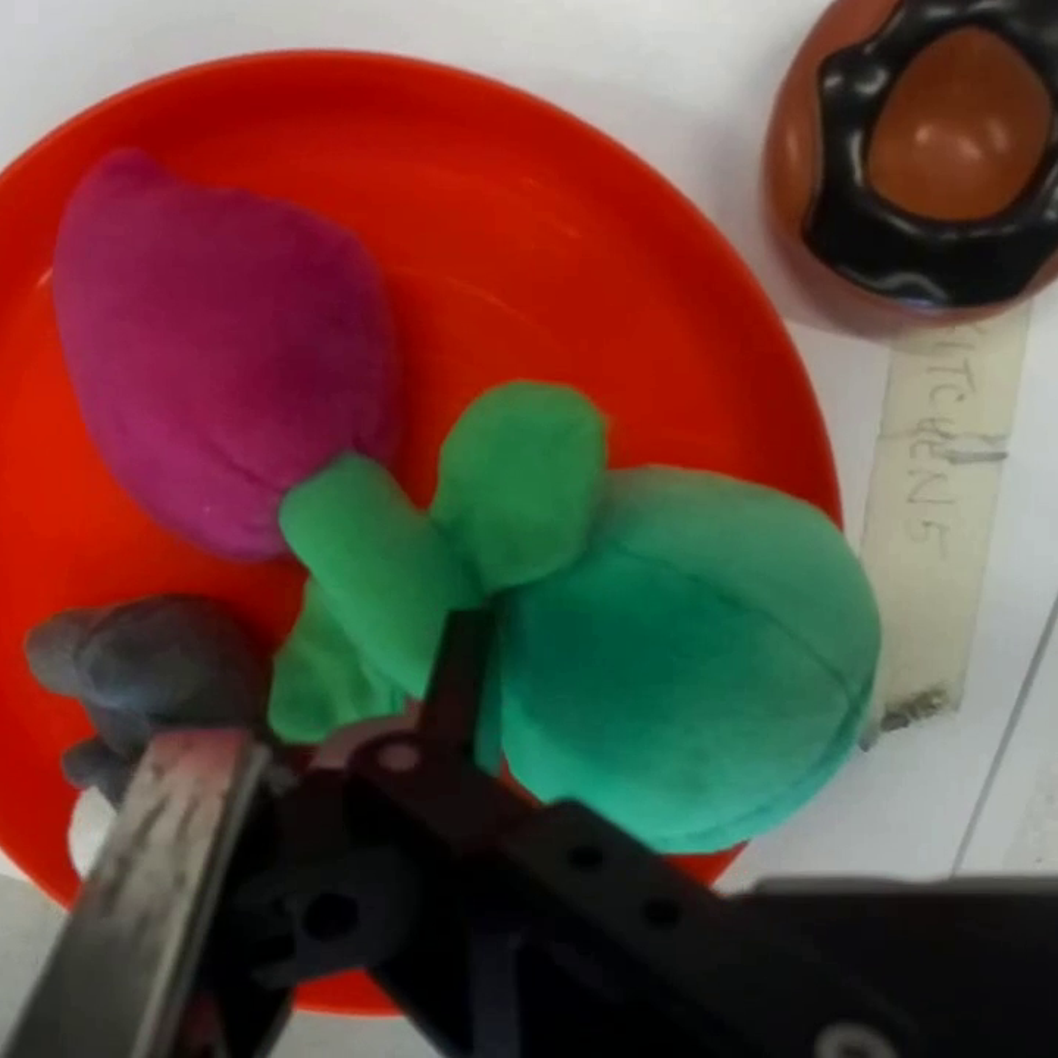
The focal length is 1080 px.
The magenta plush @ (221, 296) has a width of 6 centimetres.
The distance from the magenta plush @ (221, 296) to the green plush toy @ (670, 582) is 8 centimetres.
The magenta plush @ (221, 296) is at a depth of 17 centimetres.
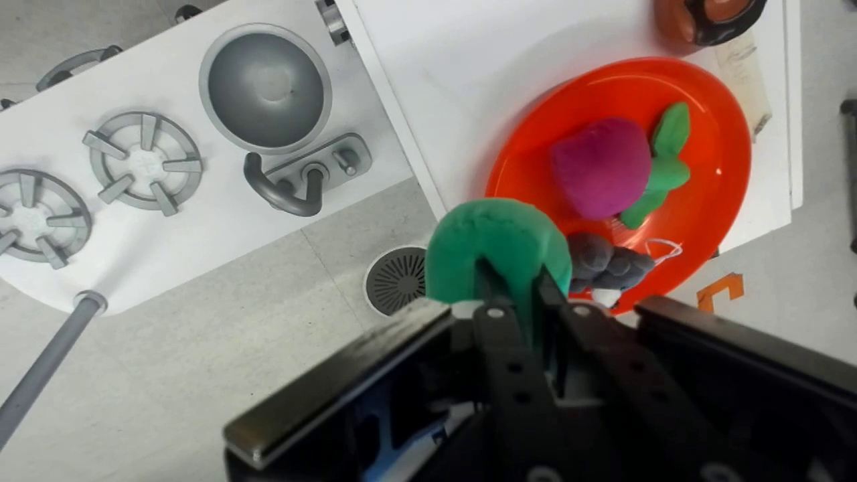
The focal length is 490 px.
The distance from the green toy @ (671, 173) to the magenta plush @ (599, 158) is 7 centimetres.
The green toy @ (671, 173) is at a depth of 31 centimetres.
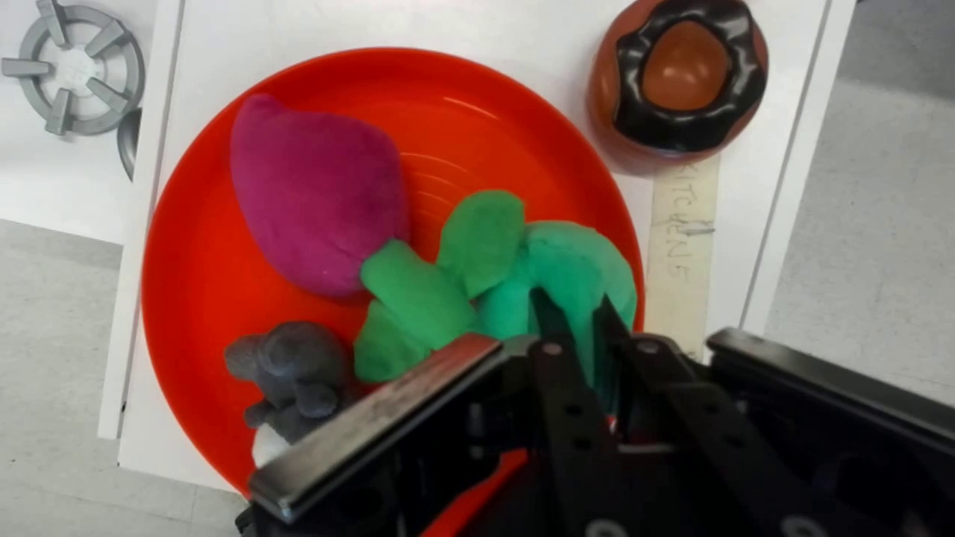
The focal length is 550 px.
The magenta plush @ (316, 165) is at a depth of 18 centimetres.
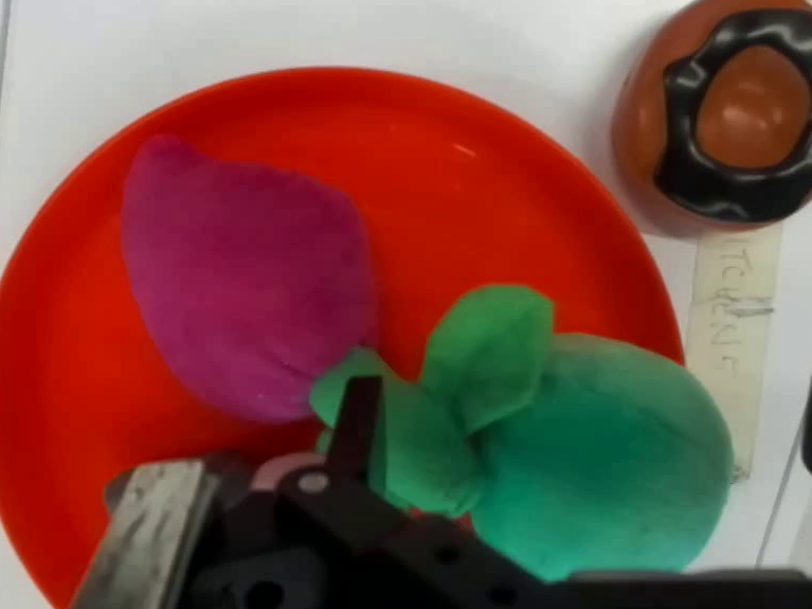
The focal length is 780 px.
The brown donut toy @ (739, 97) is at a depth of 19 centimetres.
